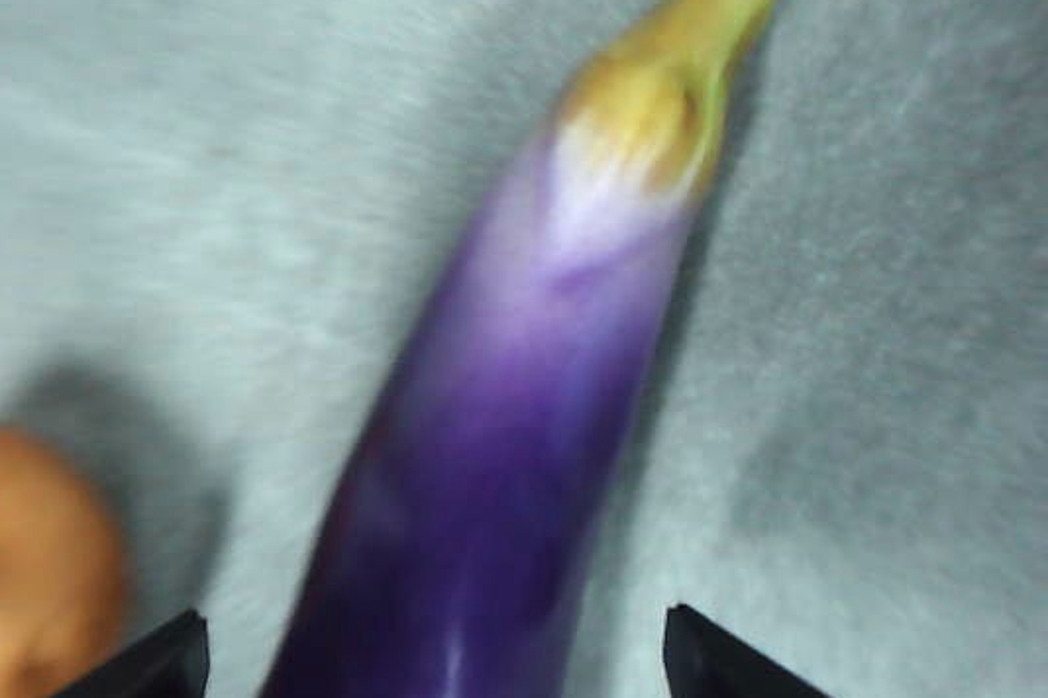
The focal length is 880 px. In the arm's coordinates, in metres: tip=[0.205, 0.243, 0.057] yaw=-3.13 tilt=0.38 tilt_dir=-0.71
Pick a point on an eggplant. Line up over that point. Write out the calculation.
Eggplant: at (479, 526)
Going straight down, the gripper lands at: (442, 637)
Error right in the picture ≈ 0.007 m
Error up in the picture ≈ 0.019 m
Picture right, in the arm's axes = (cos(yaw), sin(yaw)) = (cos(-3.13), sin(-3.13)) = (-1.000, -0.012)
Picture up, in the arm's axes = (-sin(yaw), cos(yaw)) = (0.012, -1.000)
Move = error right * picture right + error up * picture up = 0.007 * (-1.000, -0.012) + 0.019 * (0.012, -1.000) = (-0.007, -0.019) m
Goal = tip + move = (0.205, 0.243) + (-0.007, -0.019) = (0.198, 0.224) m
Length of the move = sqrt((-0.007)^2 + (-0.019)^2) = 0.02025 m
Lined up before moving (within 0.02 m)? 0.02025 >= 0.02, so no
